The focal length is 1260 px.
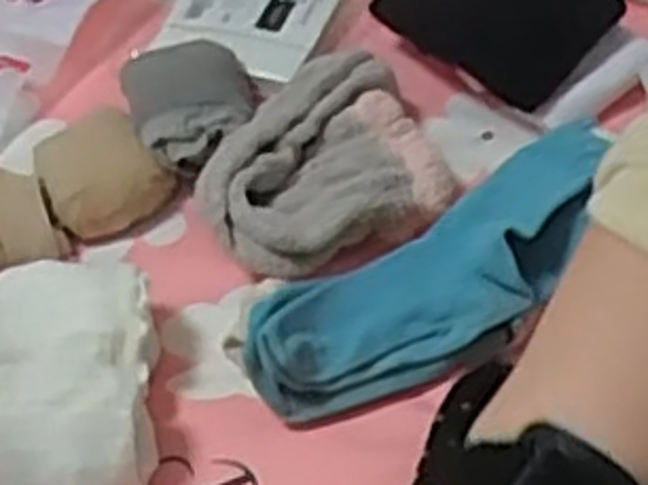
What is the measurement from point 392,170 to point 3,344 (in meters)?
0.212

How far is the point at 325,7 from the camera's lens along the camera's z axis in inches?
30.08

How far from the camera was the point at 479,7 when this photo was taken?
71.3 cm

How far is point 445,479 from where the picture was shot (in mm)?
342

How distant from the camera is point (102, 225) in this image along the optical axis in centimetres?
67.7

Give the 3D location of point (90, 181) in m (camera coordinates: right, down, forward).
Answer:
(-0.126, -0.033, 0.678)

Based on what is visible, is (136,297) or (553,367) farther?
(136,297)

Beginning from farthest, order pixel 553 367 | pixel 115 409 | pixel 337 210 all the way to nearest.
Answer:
pixel 337 210, pixel 115 409, pixel 553 367

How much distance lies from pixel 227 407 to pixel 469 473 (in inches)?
11.14

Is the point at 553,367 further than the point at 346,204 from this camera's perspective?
No

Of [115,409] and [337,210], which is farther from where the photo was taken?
[337,210]

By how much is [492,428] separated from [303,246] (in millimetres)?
293

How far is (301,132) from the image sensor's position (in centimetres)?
65.5

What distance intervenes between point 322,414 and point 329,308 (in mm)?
50

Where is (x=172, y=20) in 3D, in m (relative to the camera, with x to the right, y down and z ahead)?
(-0.093, -0.136, 0.773)

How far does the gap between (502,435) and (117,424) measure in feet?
0.816

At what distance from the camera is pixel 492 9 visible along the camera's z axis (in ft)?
2.334

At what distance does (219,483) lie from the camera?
0.578m

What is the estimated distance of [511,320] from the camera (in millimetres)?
591

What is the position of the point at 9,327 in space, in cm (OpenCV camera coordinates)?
(-15.1, 4.1, 60.9)

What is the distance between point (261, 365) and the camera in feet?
1.873

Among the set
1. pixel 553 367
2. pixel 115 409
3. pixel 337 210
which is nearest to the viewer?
pixel 553 367

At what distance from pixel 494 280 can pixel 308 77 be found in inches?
6.17
